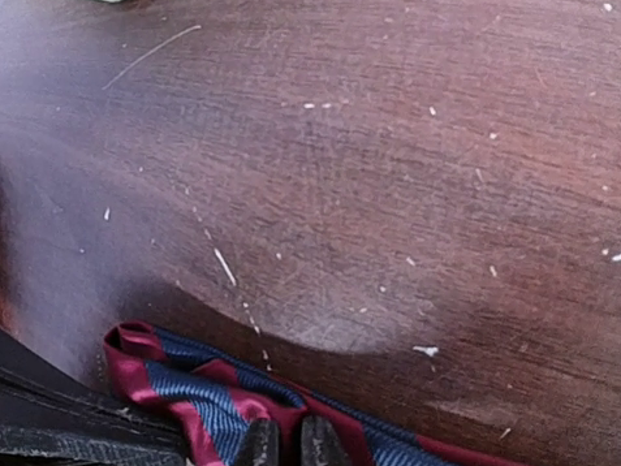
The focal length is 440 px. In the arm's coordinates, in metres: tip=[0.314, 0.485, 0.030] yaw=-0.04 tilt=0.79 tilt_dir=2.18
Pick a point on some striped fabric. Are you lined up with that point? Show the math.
Striped fabric: at (169, 374)
Where the gripper would land if it went straight down: (288, 436)
Gap right in the picture ≈ -0.035 m
Gap up in the picture ≈ 0.012 m
Picture right, in the arm's axes = (cos(yaw), sin(yaw)) = (cos(-0.04), sin(-0.04)) = (0.999, -0.040)
Picture up, in the arm's axes = (-sin(yaw), cos(yaw)) = (0.040, 0.999)
Move = gap right × picture right + gap up × picture up = -0.035 × (0.999, -0.040) + 0.012 × (0.040, 0.999) = (-0.034, 0.013) m
Target = tip + move = (0.314, 0.485) + (-0.034, 0.013) = (0.280, 0.498) m
Length of the move = √((-0.034)² + 0.013²) = 0.036 m
Lined up (within 0.02 m)? 0.036 ≥ 0.02, so no
